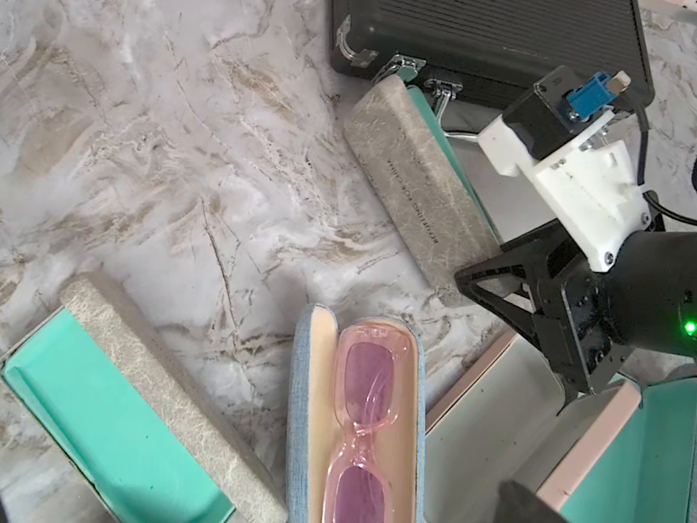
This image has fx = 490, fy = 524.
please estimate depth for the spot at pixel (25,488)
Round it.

Close to 26 cm.

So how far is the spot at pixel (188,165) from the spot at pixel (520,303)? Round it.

My estimate is 27 cm.

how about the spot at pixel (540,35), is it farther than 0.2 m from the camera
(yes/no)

yes

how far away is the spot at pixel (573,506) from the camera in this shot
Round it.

The spot at pixel (573,506) sits about 44 cm away.

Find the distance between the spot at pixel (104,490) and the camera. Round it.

I'd estimate 28 cm.

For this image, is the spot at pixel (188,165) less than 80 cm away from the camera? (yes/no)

yes

